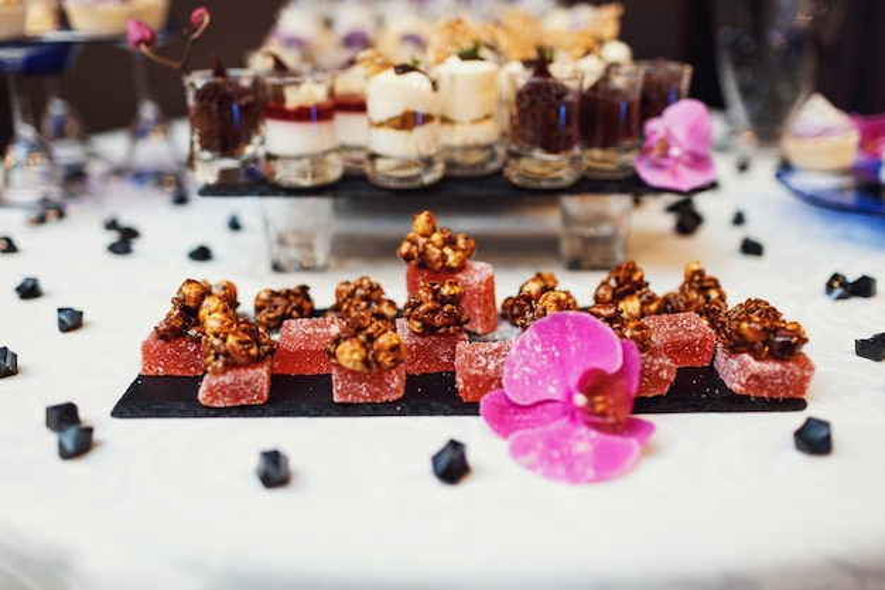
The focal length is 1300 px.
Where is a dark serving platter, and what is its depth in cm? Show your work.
Location: (416, 395)
Endpoints: (110, 412), (800, 401)
Apparent size = √((800 - 110)² + (412 - 401)²) = 690 px
True size ≈ 31.4 cm
Depth = focal length · true size / apparent size = 1300 · 31.4 / 690 = 59.2 cm
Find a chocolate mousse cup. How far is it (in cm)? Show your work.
Location: (543, 130)
Endpoints: (542, 187), (544, 64)
Apparent size = √((544 - 542)² + (187 - 64)²) = 123 px
True size ≈ 7.1 cm
Depth = focal length · true size / apparent size = 1300 · 7.1 / 123 = 75.0 cm
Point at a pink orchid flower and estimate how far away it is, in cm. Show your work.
Location: (570, 399)
Endpoints: (554, 313), (584, 481)
Apparent size = √((584 - 554)² + (481 - 313)²) = 171 px
True size ≈ 7.4 cm
Depth = focal length · true size / apparent size = 1300 · 7.4 / 171 = 56.3 cm
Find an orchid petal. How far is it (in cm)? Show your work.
Location: (574, 452)
Endpoints: (509, 447), (638, 456)
Apparent size = √((638 - 509)² + (456 - 447)²) = 129 px
True size ≈ 5.3 cm
Depth = focal length · true size / apparent size = 1300 · 5.3 / 129 = 53.4 cm
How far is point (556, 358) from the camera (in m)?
0.57
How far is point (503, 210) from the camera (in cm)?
91.6
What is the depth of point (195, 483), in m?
0.53
